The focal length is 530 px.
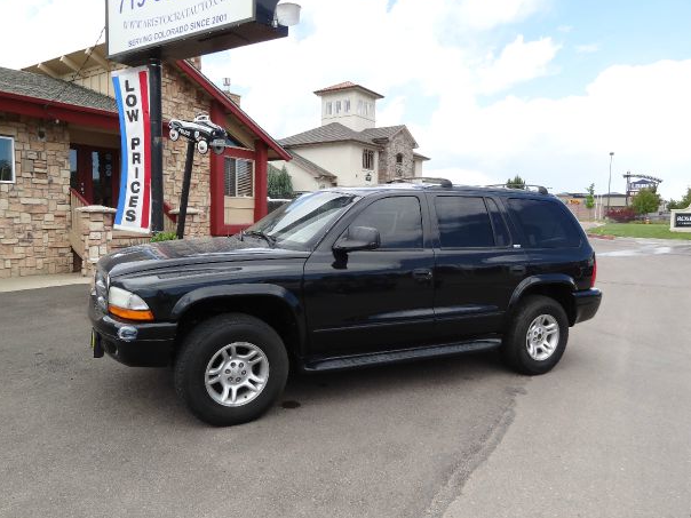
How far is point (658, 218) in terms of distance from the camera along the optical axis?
69.3 metres

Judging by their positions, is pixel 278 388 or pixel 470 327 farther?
pixel 470 327

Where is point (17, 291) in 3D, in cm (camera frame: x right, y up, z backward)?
(-559, -55, -897)

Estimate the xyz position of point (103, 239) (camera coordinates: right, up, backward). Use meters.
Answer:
(-4.85, 0.39, -10.57)

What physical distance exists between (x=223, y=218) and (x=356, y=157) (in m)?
24.7

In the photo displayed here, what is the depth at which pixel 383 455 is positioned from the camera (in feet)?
11.3

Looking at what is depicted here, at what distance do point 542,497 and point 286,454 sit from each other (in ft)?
5.12

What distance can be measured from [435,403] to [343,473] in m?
1.40

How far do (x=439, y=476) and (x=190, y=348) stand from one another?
1.85 metres

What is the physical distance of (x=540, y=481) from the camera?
10.3 ft

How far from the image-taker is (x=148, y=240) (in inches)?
449

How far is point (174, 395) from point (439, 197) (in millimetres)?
2878

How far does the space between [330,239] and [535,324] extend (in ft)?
7.71

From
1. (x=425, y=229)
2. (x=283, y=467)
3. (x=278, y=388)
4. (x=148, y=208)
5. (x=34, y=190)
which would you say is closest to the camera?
(x=283, y=467)

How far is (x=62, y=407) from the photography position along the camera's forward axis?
412 cm

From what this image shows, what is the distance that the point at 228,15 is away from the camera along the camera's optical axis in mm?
7931

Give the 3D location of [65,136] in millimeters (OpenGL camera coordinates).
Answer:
(-6090, 2665, -11480)

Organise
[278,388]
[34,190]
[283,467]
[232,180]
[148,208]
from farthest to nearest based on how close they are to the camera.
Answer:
[232,180]
[34,190]
[148,208]
[278,388]
[283,467]

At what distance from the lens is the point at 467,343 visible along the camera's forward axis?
4.89 meters

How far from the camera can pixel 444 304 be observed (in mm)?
4631

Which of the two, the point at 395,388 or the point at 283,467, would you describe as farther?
the point at 395,388

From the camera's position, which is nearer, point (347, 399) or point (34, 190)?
point (347, 399)

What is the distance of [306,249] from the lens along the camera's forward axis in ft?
13.6
